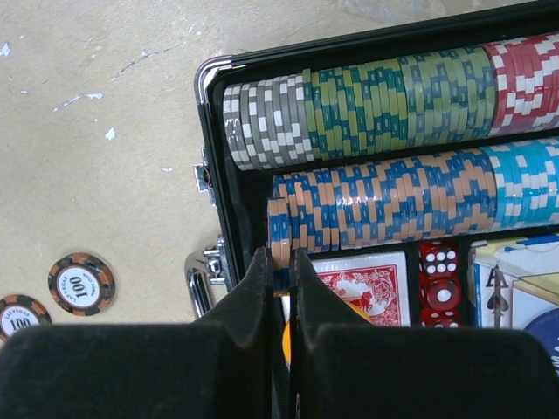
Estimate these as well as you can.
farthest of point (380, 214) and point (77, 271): point (77, 271)
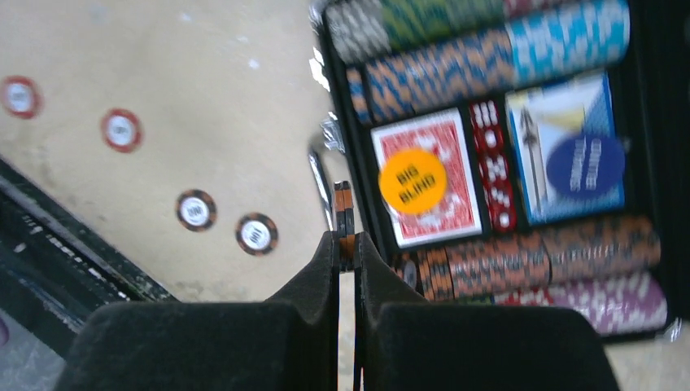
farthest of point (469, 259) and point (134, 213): point (134, 213)
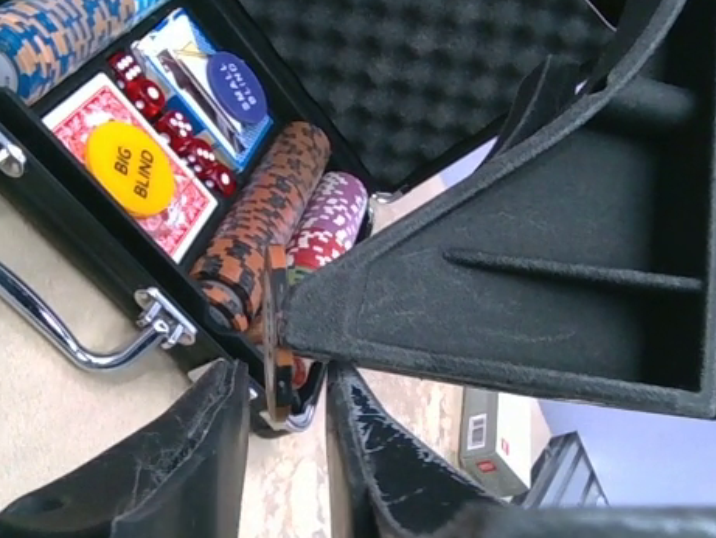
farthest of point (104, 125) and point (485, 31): point (485, 31)
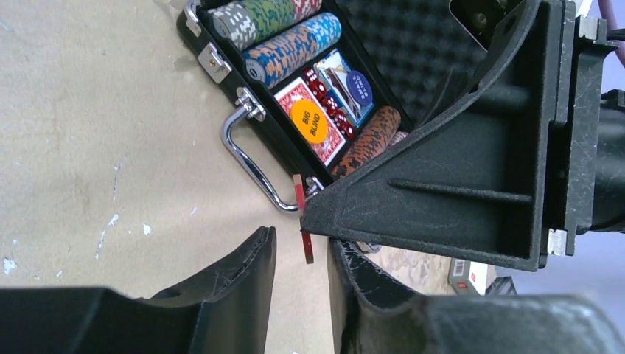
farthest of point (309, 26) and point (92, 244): point (309, 26)
